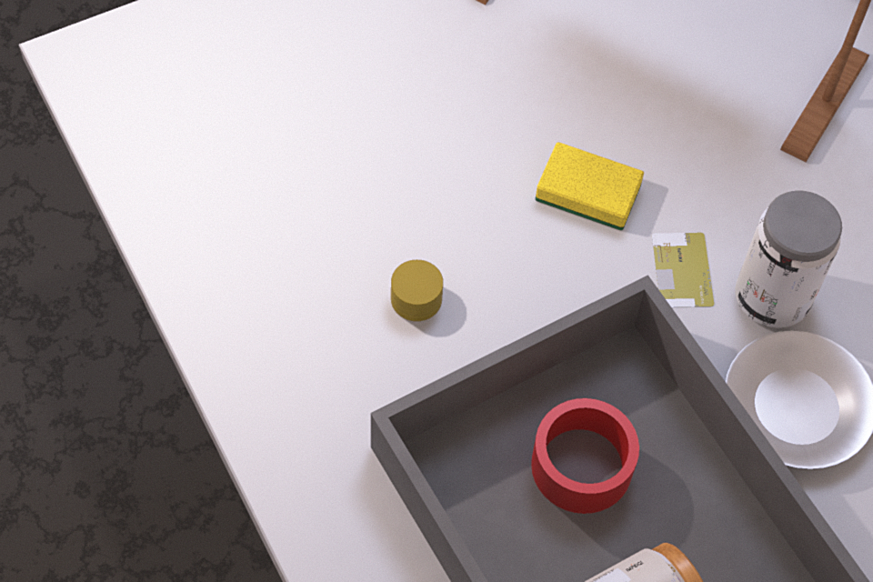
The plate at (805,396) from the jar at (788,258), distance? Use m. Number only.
0.15

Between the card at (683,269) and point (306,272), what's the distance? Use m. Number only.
0.38

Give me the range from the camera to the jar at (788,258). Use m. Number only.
1.53

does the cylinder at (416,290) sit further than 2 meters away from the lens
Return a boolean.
false

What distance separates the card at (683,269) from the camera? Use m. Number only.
1.66

